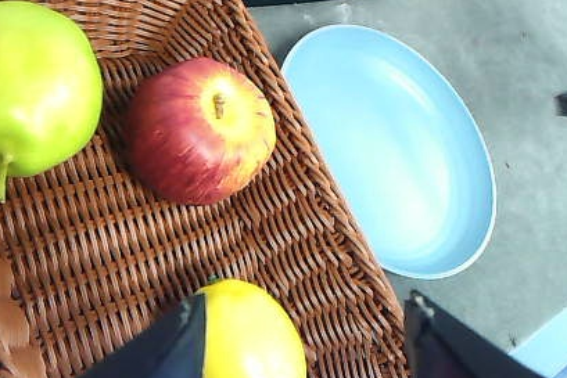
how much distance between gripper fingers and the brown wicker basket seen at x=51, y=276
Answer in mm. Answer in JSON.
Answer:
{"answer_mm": 205}
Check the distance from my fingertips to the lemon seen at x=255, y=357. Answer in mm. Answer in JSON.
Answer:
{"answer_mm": 34}
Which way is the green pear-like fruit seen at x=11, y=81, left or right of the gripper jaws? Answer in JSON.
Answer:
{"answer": "left"}
